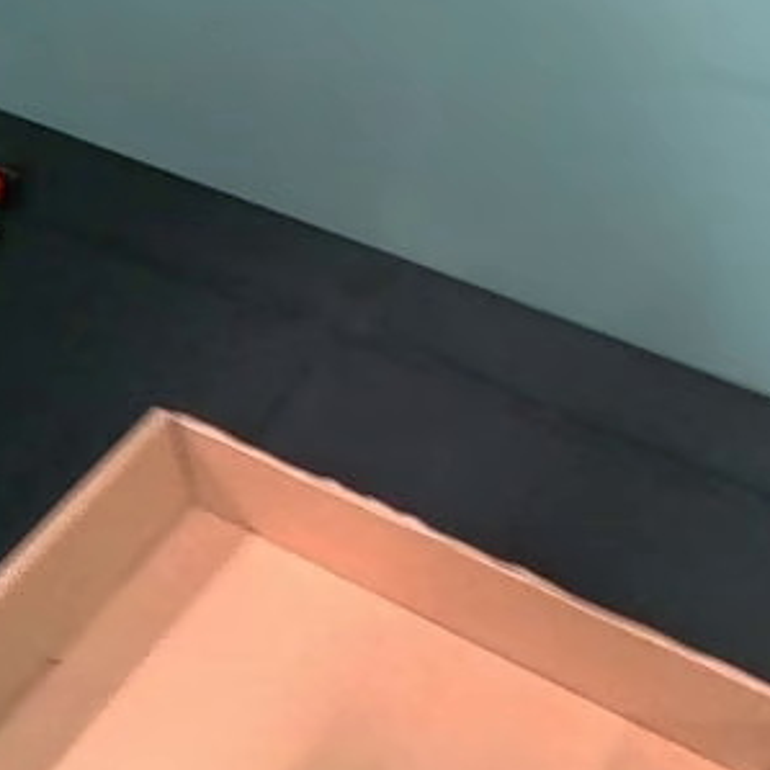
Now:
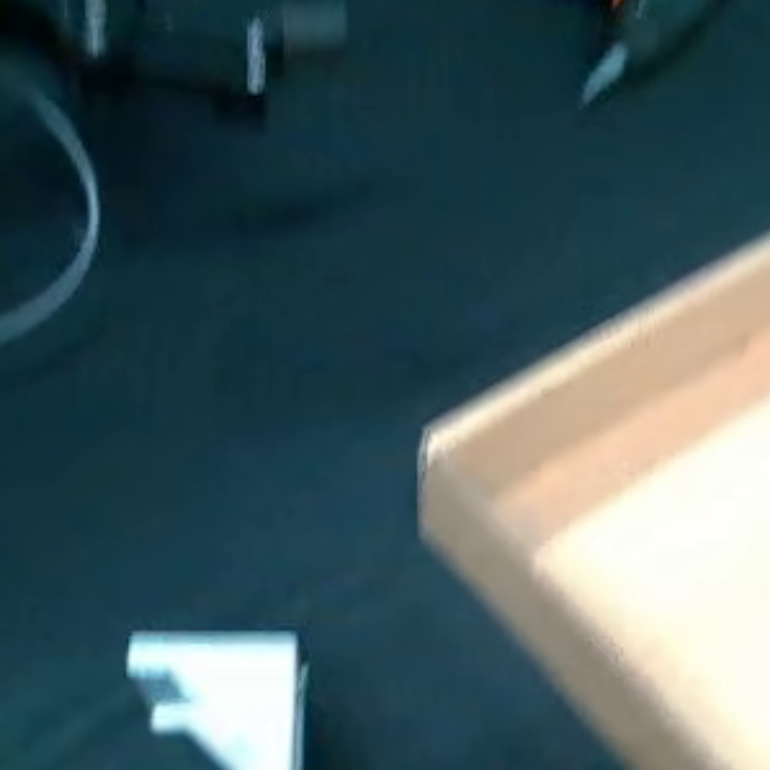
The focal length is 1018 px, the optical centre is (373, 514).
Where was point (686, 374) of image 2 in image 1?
out of view
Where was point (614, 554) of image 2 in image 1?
out of view
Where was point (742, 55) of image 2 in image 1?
[40, 268]
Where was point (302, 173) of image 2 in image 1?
out of view
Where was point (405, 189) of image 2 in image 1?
out of view
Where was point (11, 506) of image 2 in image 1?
out of view
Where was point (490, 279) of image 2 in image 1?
out of view
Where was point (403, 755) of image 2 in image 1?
out of view
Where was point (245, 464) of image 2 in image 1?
out of view
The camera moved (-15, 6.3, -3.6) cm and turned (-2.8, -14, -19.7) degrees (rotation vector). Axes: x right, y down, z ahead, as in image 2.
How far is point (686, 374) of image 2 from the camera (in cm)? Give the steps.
In image 1: out of view, so can't triangulate
Estimated depth ≈ 32.5 cm
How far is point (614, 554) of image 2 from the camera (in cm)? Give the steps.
In image 1: out of view, so can't triangulate
Estimated depth ≈ 29.1 cm
